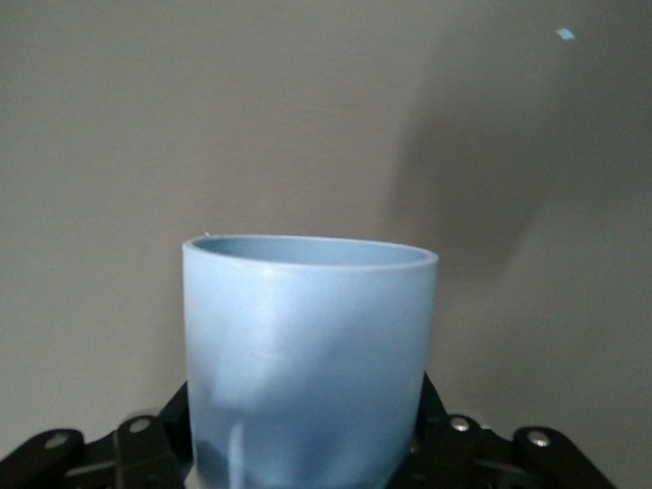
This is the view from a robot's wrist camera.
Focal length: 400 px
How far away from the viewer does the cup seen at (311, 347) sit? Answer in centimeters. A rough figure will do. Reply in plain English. Approximately 9 centimetres.
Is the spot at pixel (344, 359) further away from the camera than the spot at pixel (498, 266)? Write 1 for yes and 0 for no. 0
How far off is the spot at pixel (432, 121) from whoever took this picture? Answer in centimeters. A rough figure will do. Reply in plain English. The depth is 26 centimetres.
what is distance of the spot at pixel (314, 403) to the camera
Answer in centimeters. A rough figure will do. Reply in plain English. Estimated at 9 centimetres.
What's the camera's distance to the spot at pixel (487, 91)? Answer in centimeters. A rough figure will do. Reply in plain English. Roughly 25 centimetres from the viewpoint.
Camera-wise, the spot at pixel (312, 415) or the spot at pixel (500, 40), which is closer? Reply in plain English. The spot at pixel (312, 415) sits closer.
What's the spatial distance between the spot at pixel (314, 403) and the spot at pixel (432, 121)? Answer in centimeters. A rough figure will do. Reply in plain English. Looks like 22 centimetres.
